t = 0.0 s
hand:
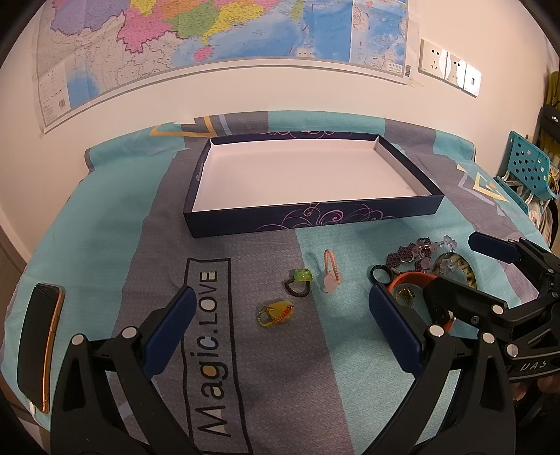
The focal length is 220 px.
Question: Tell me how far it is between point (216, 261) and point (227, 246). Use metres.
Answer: 0.019 metres.

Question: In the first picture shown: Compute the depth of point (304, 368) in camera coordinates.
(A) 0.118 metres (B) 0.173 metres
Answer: A

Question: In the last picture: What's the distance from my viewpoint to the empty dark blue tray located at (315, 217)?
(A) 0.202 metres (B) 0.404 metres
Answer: A

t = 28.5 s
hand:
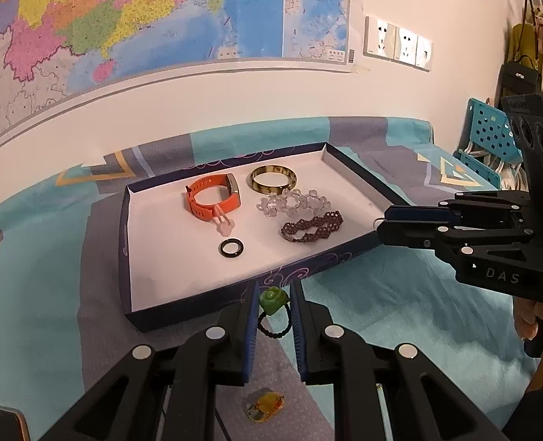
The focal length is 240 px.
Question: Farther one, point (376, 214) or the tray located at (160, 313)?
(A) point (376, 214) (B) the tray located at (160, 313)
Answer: A

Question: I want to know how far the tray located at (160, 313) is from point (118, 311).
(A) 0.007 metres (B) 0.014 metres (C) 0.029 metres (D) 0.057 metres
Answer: D

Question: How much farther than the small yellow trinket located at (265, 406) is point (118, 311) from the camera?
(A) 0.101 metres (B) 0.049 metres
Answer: B

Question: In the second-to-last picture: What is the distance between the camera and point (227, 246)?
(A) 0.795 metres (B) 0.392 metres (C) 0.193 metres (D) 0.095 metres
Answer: C

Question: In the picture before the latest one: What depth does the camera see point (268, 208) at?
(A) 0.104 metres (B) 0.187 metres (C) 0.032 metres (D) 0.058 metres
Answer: B

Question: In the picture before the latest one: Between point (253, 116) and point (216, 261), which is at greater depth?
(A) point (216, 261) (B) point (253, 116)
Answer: B

